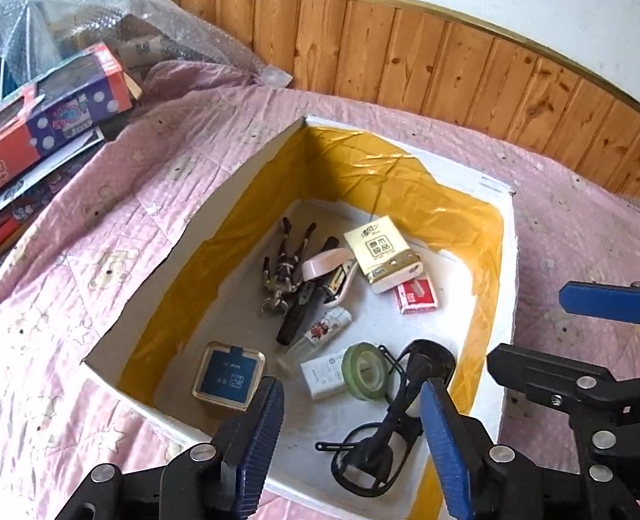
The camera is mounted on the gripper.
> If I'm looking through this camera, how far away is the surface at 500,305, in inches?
8.9 in
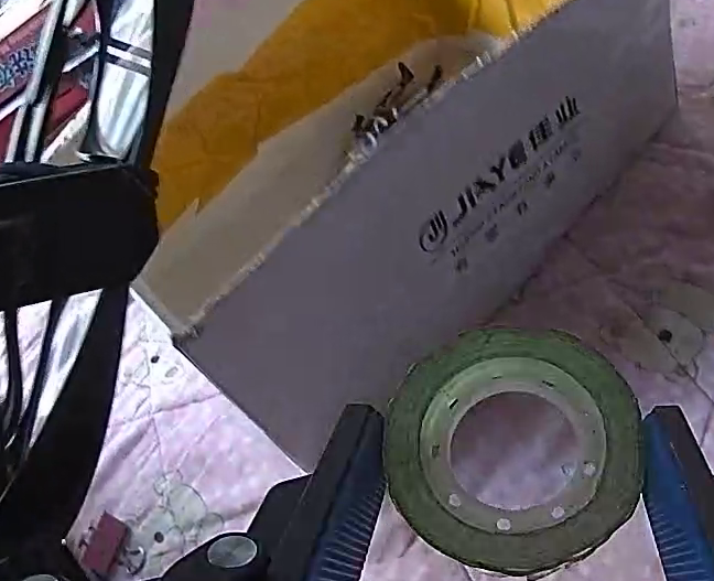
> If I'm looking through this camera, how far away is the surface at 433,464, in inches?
4.9 in
